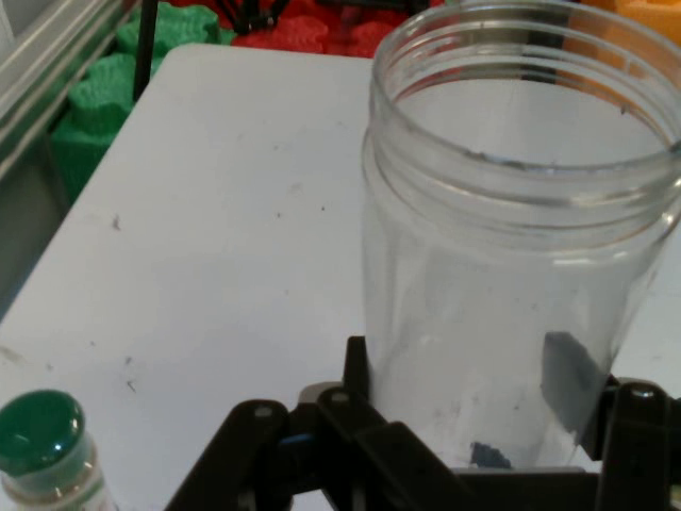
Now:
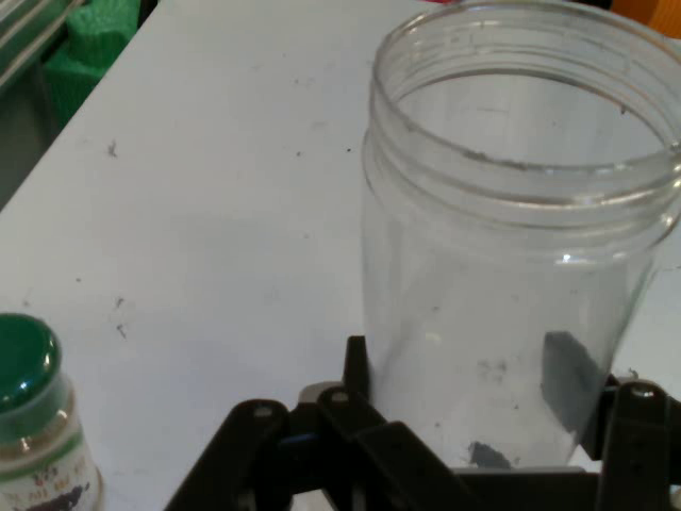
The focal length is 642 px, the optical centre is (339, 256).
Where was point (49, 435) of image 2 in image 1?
[78, 483]
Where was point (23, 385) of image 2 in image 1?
[58, 447]
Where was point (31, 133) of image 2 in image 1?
[41, 197]
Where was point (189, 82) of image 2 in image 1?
[181, 154]
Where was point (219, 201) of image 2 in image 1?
[211, 264]
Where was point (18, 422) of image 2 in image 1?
[54, 475]
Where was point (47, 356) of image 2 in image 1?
[74, 421]
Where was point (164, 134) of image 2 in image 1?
[161, 205]
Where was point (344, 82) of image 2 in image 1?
[319, 144]
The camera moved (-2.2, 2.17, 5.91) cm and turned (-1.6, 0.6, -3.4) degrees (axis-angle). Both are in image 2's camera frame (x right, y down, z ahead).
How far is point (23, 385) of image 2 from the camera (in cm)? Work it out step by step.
In image 1: (58, 447)
Lens distortion: small
Without the rotation = (58, 447) rotated by (1.6, -0.6, 3.4) degrees = (42, 411)
Parallax in y = 411 - 385 = 26 px
Pixels from centre = 411 - 256 = 155 px
Depth = (focal length * move down - pixels from centre * move ahead) / parallax = (642 * 2.17 - 155 * 5.91) / 26 = (1393.14 - 916.05) / 26 = 477.09 / 26 = 18.3 cm
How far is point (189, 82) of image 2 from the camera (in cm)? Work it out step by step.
In image 1: (181, 154)
Lens distortion: small
Without the rotation = (181, 154) rotated by (1.6, -0.6, 3.4) degrees = (180, 126)
Parallax in y = 126 - 82 = 44 px
Pixels from centre = 126 - 256 = -130 px
Depth = (focal length * move down - pixels from centre * move ahead) / parallax = (642 * 2.17 - (-130) * 5.91) / 44 = (1393.14 - (-768.3)) / 44 = 2161.44 / 44 = 49.1 cm
